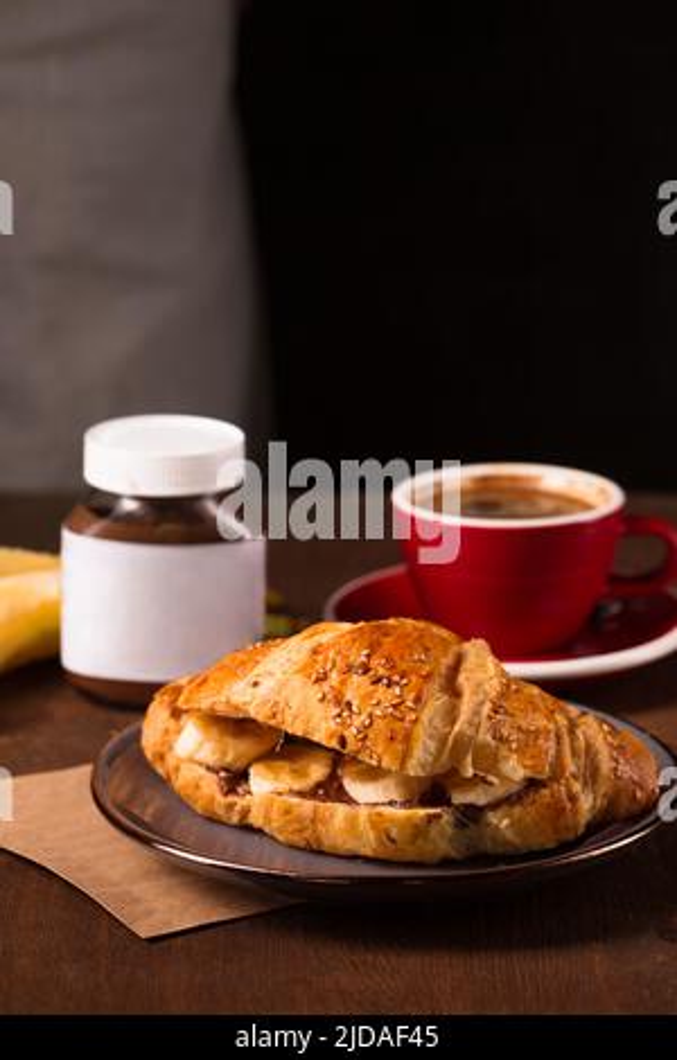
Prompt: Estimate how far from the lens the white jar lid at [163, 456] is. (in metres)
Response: 1.083 metres

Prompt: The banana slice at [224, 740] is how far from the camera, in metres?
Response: 0.962 metres

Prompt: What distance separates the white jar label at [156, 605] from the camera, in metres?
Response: 1.097 metres

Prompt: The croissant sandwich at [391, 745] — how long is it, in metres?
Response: 0.167 metres

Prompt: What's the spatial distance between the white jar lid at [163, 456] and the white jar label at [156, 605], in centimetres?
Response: 5.9 centimetres

